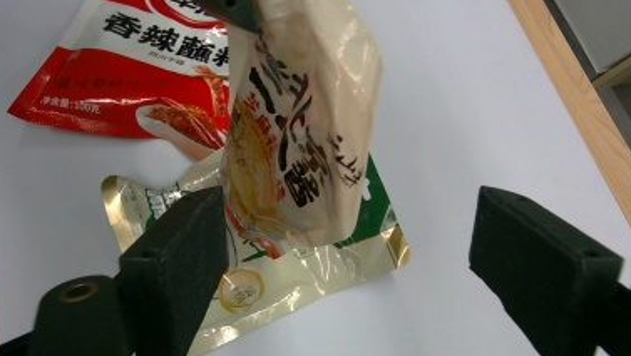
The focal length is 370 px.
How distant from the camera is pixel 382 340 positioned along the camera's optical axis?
0.822 ft

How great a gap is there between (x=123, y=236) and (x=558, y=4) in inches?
63.80

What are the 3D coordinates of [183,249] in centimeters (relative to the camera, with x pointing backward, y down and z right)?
(-7.1, 1.4, -2.6)

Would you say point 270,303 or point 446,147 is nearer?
point 270,303

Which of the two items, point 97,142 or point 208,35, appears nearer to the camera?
point 97,142

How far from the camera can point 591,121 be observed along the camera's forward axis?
404 millimetres

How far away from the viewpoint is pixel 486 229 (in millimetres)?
91

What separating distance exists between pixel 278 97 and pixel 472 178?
26.9 centimetres

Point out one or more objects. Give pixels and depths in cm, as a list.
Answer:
- flat packet [300, 261]: 25.1 cm

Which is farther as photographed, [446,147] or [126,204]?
[446,147]

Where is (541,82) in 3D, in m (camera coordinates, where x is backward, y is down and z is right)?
(-0.380, -0.100, 0.238)

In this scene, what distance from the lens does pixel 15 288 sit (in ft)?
0.701

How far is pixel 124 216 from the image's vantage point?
0.746 feet

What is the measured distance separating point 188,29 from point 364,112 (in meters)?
0.257

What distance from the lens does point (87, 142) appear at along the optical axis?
0.254 m

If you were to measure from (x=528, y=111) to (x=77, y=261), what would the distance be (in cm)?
40.4

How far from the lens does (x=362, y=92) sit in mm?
93

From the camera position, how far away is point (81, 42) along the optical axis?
27.1 centimetres
